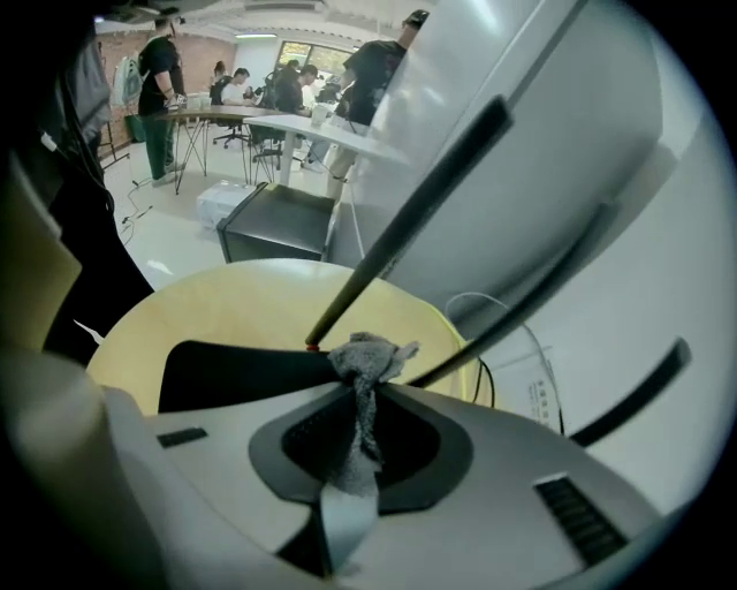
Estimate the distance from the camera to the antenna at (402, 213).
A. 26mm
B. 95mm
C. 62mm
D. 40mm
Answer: C
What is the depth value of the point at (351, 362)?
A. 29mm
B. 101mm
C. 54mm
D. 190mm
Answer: B
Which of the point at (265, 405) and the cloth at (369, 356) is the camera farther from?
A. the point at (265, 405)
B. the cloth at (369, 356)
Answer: B
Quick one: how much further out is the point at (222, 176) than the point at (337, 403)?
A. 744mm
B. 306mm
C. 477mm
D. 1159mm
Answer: D
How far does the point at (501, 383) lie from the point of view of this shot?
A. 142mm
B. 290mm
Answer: B
